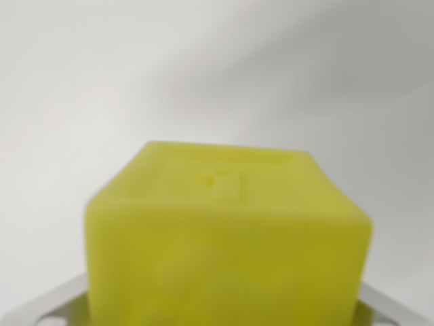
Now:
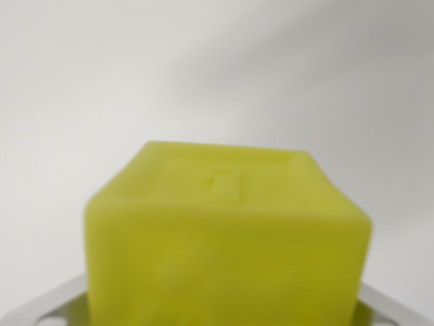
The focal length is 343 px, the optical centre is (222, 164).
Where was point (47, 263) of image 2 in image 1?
[7, 308]
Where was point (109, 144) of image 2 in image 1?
[78, 166]
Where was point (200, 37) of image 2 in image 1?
[191, 31]
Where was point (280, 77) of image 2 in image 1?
[294, 82]
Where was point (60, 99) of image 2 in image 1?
[14, 110]
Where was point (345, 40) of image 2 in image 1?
[379, 34]
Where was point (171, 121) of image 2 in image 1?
[155, 137]
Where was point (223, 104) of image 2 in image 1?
[221, 116]
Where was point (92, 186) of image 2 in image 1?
[58, 218]
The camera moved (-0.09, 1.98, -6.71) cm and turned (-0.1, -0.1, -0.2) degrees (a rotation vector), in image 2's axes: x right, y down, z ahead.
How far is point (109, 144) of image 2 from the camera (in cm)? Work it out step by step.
Same point in image 1: (78, 166)
Lens distortion: small
With the camera's turn undone = (78, 166) rotated by (0.1, 0.1, 0.2) degrees = (79, 165)
Parallax in x = 79 - 109 = -30 px
Pixels from centre = 79 - 222 = -143 px
Depth = (focal length * move right - pixels from centre * move ahead) / parallax = (343 * (-0.09) - (-143) * (-6.71)) / (-30) = (-30.87 - 959.53) / (-30) = -990.4 / (-30) = 33.0 cm
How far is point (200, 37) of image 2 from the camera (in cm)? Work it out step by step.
Same point in image 1: (191, 31)
Lens distortion: small
With the camera's turn undone = (191, 31) rotated by (0.1, 0.1, 0.2) degrees = (192, 30)
Parallax in x = 192 - 200 = -8 px, too small to triangulate
Depth by eye: about 29.7 cm
